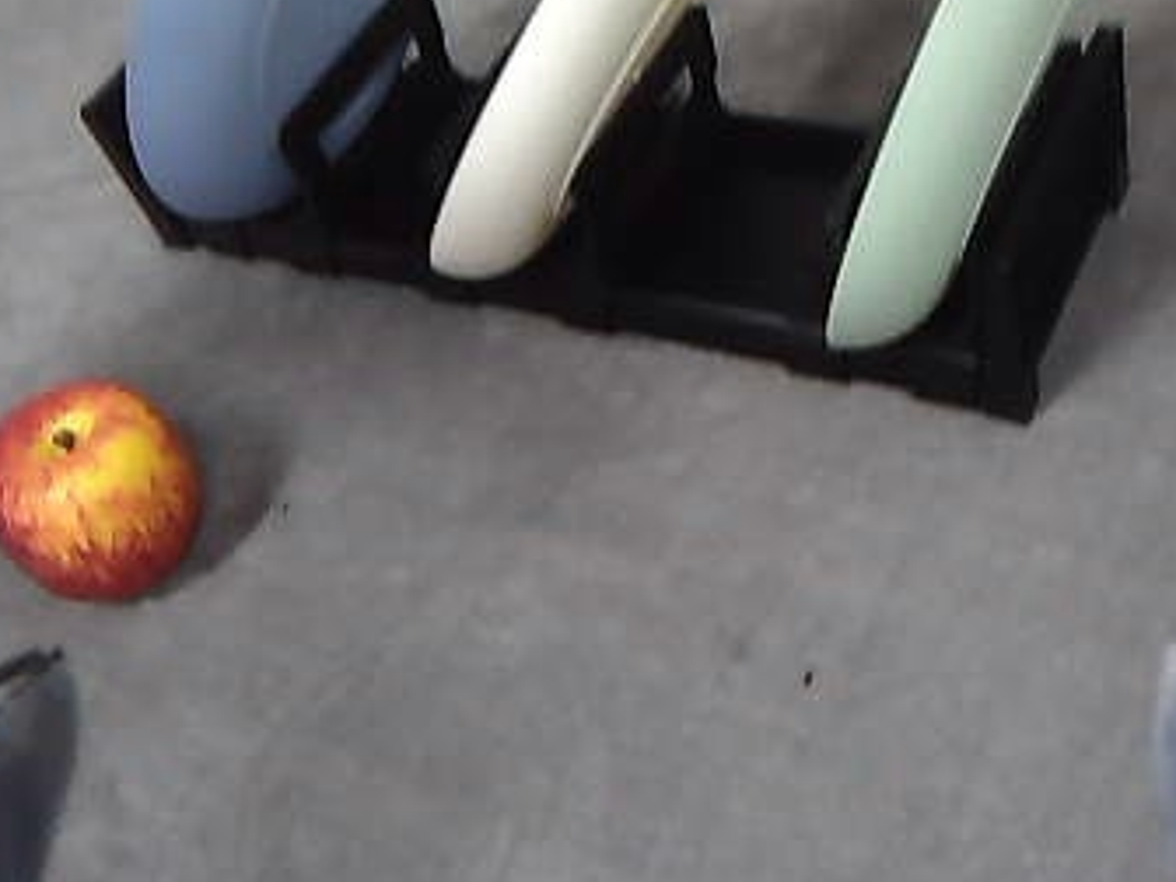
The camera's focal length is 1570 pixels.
> In the real world, how wide is the apple?
8.0 cm
> Estimate the camera's range to the apple.
53.4 cm
